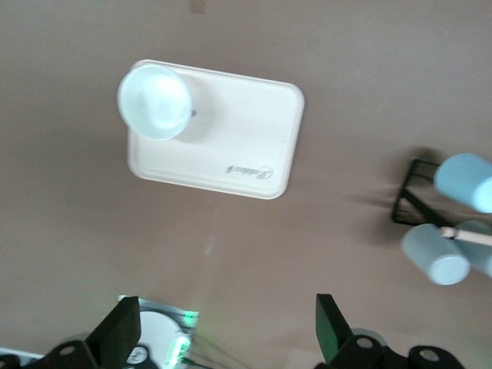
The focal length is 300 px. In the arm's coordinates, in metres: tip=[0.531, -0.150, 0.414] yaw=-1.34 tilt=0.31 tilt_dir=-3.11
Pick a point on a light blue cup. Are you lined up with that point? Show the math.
Light blue cup: at (463, 177)
Where the gripper would land: (255, 135)
Error right in the image ≈ 0.304 m
Error up in the image ≈ -0.034 m
Image right, in the arm's axes = (cos(yaw), sin(yaw)) = (cos(-1.34), sin(-1.34)) = (0.229, -0.973)
Image up, in the arm's axes = (-sin(yaw), cos(yaw)) = (0.973, 0.229)
Move = error right · image right + error up · image up = 0.304 · (0.229, -0.973) + (-0.034) · (0.973, 0.229) = (0.037, -0.304) m
New position = tip + move = (0.531, -0.150) + (0.037, -0.304) = (0.568, -0.454) m
Length of the move = √(0.037² + (-0.304)²) = 0.306 m
Lined up (within 0.02 m)? 0.306 ≥ 0.02, so no
